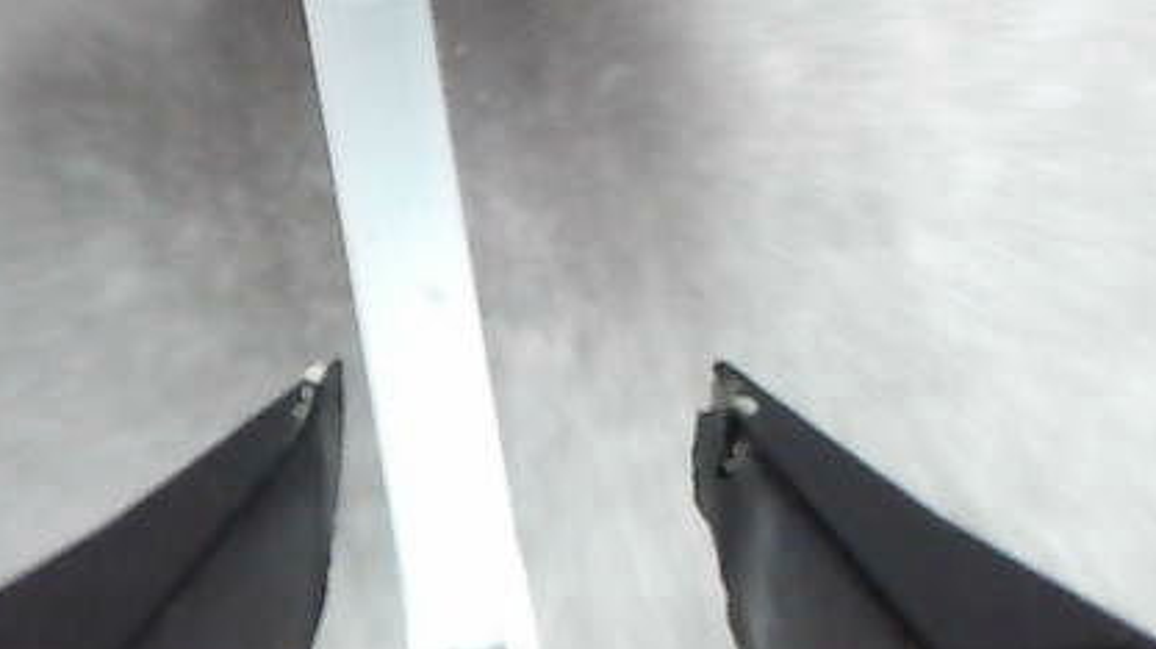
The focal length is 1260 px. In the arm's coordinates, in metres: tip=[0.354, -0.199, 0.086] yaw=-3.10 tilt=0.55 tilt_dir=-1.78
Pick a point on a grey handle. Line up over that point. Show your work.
Grey handle: pixel (397, 209)
Going straight down, the gripper lands at: (463, 399)
Offset right in the image ≈ -0.011 m
Offset up in the image ≈ 0.028 m
Image right, in the arm's axes = (cos(yaw), sin(yaw)) = (cos(-3.10), sin(-3.10)) = (-0.999, -0.042)
Image up, in the arm's axes = (-sin(yaw), cos(yaw)) = (0.042, -0.999)
Move = offset right * image right + offset up * image up = -0.011 * (-0.999, -0.042) + 0.028 * (0.042, -0.999) = (0.012, -0.028) m
New position = tip + move = (0.354, -0.199) + (0.012, -0.028) = (0.366, -0.227) m
Distance to move = sqrt(0.012^2 + (-0.028)^2) = 0.030 m
Lined up before moving (within 0.02 m)? 0.030 >= 0.02, so no
